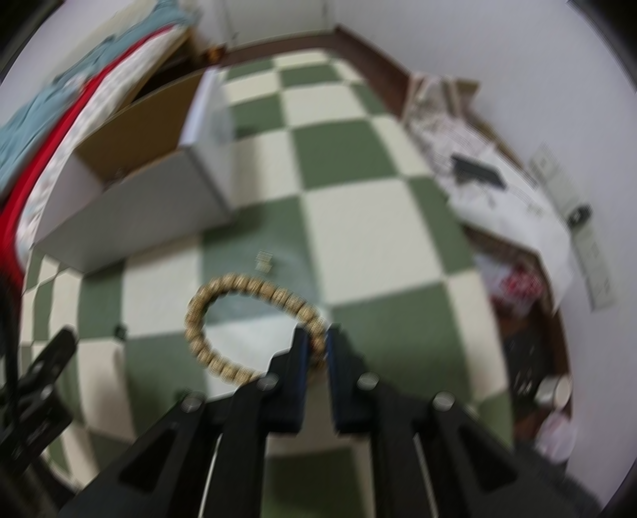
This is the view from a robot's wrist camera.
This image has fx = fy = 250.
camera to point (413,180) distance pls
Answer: ~16.3 cm
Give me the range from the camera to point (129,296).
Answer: ~14.5 cm
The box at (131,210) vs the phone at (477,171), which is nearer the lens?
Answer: The box
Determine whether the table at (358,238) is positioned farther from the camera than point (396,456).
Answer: Yes
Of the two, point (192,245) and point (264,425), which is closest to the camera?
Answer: Point (264,425)
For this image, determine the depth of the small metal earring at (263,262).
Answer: ~14.5 cm
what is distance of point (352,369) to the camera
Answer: ~8.2 cm
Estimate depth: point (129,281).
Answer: ~15.0 cm
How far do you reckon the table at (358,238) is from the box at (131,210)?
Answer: ~14.3 cm
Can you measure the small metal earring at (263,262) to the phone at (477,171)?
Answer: ~56.3 cm
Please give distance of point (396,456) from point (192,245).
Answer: ~16.6 cm
